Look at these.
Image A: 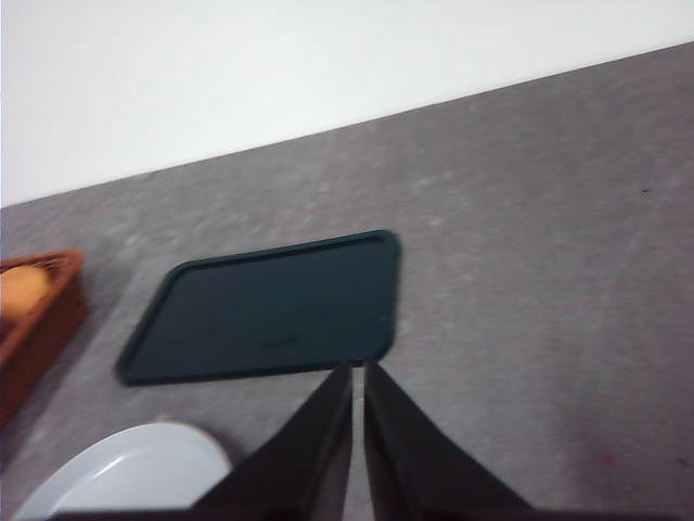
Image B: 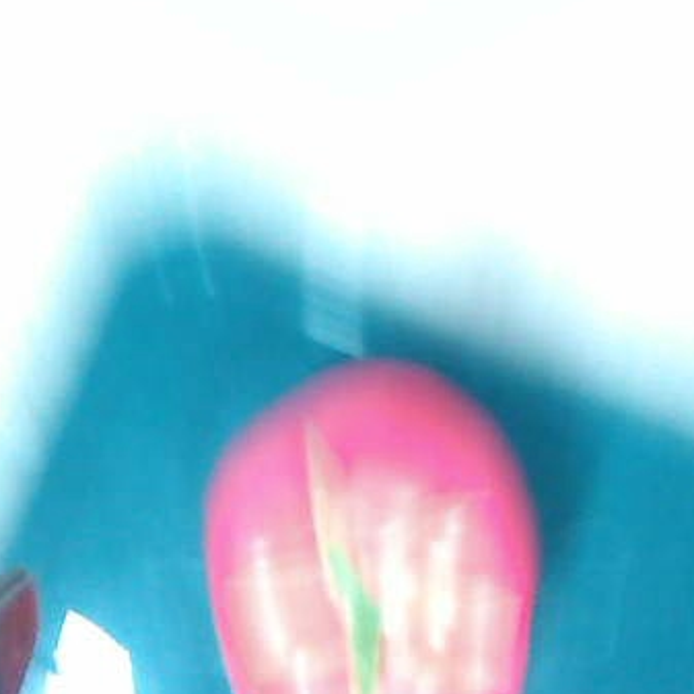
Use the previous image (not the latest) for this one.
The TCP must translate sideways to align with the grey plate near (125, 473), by 17.0 centimeters to the left.
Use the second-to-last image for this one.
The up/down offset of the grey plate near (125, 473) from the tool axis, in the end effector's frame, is 20.7 centimeters down.
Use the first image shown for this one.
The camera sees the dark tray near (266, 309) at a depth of 45.6 centimeters.
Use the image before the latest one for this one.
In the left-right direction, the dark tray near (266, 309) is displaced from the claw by 8.4 centimeters to the left.
